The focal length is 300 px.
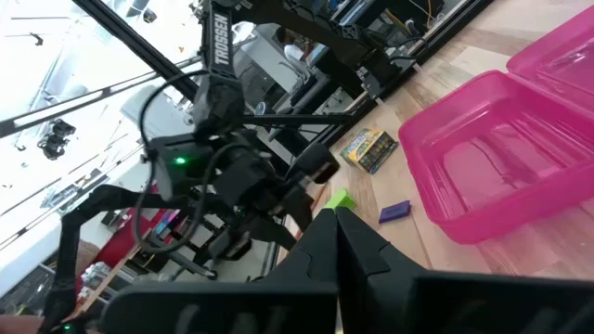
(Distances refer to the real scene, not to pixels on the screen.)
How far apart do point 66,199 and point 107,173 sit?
546 mm

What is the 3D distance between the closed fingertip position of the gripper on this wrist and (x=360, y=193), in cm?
36.3

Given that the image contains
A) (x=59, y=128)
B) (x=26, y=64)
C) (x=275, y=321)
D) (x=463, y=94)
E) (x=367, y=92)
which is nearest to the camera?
(x=275, y=321)

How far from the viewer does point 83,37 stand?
346.1cm

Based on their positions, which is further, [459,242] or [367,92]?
[367,92]

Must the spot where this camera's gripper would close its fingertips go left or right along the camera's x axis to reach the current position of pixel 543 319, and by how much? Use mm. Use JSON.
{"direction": "right", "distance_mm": 19}

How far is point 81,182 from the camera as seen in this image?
371.9cm

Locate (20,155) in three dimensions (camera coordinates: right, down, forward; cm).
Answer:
(-321.4, -14.5, 342.6)

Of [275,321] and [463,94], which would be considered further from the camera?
[463,94]

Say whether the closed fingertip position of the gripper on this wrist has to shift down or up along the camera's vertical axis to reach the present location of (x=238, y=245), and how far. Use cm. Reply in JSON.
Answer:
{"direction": "down", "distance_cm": 7.3}

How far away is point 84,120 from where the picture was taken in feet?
11.922

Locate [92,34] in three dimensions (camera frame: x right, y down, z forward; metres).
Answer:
(-2.431, -1.564, 3.487)

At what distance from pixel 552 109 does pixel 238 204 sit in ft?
1.050

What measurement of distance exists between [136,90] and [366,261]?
14.368ft

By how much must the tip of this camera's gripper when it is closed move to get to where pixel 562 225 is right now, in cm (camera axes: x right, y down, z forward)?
(17.5, 2.2, 10.0)

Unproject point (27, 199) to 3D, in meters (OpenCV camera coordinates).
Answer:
(-3.204, 0.365, 3.496)

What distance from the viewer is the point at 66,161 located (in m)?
3.634

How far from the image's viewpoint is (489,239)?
0.245 metres

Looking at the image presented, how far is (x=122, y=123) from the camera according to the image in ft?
12.481

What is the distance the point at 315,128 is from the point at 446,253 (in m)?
0.628

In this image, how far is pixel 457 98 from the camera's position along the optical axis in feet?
1.283

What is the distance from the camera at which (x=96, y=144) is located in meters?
3.731

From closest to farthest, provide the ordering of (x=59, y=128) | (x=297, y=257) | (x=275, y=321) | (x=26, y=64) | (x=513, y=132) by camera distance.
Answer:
(x=275, y=321) → (x=297, y=257) → (x=513, y=132) → (x=26, y=64) → (x=59, y=128)

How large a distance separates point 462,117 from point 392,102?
0.792 feet

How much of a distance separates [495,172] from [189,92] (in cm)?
64.8

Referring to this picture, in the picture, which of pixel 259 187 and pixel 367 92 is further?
pixel 367 92

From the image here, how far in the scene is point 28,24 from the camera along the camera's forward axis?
2.949 metres
